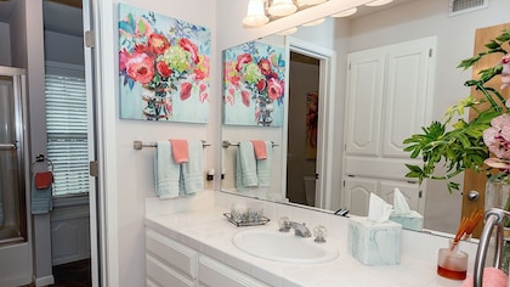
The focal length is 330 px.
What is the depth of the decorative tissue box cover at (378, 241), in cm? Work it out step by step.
Endpoints: (347, 240), (401, 240)
Real size ≈ 21.2 cm
Size in the image = 401 - 347 = 54 px
Depth = focal length * real size / size in the image = 330 * 21.2 / 54 = 129.6 cm
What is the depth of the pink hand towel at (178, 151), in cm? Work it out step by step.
Endpoints: (178, 139), (178, 164)
Real size ≈ 15.4 cm
Size in the image = 164 - 139 = 25 px
Depth = focal length * real size / size in the image = 330 * 15.4 / 25 = 203.3 cm
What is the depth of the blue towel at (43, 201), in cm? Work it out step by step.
Endpoints: (33, 185), (33, 214)
Real size ≈ 25.8 cm
Size in the image = 214 - 185 = 29 px
Depth = focal length * real size / size in the image = 330 * 25.8 / 29 = 293.6 cm
